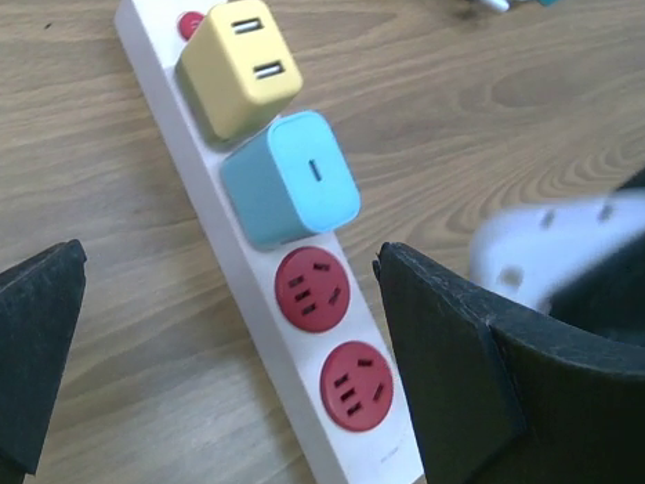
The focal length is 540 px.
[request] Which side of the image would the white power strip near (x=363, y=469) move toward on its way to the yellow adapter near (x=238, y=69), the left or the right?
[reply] left
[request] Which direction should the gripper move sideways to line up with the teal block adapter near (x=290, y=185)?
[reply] right
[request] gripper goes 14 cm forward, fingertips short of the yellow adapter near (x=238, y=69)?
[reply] no
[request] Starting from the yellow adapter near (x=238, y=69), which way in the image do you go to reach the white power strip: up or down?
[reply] down
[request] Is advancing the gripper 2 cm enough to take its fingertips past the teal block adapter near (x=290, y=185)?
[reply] no
